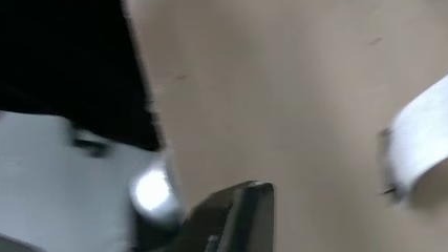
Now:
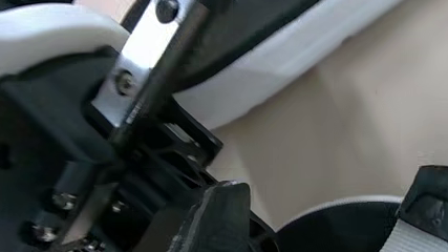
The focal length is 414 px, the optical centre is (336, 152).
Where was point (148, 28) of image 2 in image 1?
out of view
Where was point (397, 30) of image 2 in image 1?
out of view
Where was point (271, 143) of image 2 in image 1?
out of view
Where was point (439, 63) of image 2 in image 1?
out of view
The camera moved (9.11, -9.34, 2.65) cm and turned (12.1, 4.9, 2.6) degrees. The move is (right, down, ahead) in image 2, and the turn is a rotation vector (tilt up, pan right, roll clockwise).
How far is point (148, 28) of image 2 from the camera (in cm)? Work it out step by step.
Match in image 1: out of view, so can't triangulate
Depth by eye ≈ 9.2 cm
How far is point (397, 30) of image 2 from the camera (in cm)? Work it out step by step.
Match in image 1: out of view, so can't triangulate
Depth by eye ≈ 15.2 cm
